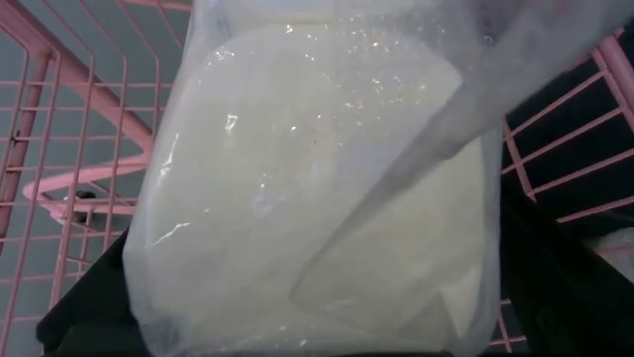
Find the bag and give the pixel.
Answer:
(317,178)

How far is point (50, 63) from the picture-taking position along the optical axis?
0.284m

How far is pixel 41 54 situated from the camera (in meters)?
0.272
